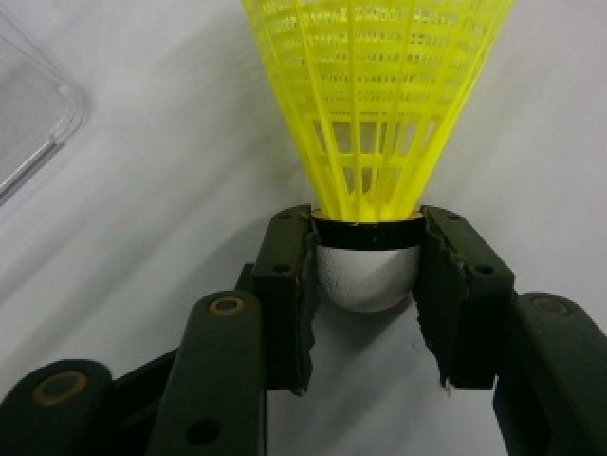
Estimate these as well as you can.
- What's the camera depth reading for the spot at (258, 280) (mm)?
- That's 74 mm.
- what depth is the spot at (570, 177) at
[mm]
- Approximately 114 mm.
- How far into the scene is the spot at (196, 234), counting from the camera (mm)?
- It's roughly 118 mm from the lens.
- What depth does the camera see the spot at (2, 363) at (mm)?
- That's 119 mm.
